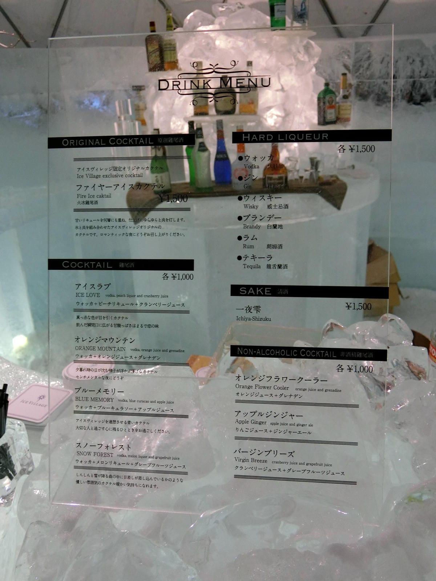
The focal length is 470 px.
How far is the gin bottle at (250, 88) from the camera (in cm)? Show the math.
Endpoints: (248, 61), (248, 115)
Actual span ~ 26.6 cm
Span in pixels = 115 - 61 = 54 px
Distance from the camera = focal length * actual span / span in pixels = 470 * 26.6 / 54 = 231.5 cm
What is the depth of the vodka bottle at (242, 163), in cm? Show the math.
Endpoints: (242, 142), (242, 189)
Actual span ~ 21.0 cm
Span in pixels = 189 - 142 = 47 px
Distance from the camera = focal length * actual span / span in pixels = 470 * 21.0 / 47 = 210.0 cm
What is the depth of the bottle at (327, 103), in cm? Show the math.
Endpoints: (326, 81), (326, 125)
Actual span ~ 26.2 cm
Span in pixels = 125 - 81 = 44 px
Distance from the camera = focal length * actual span / span in pixels = 470 * 26.2 / 44 = 279.9 cm
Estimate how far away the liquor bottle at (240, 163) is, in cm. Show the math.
Endpoints: (241, 143), (242, 188)
Actual span ~ 20.9 cm
Span in pixels = sqrt((242 - 241)**2 + (188 - 143)**2) = 45 px
Distance from the camera = focal length * actual span / span in pixels = 470 * 20.9 / 45 = 218.3 cm
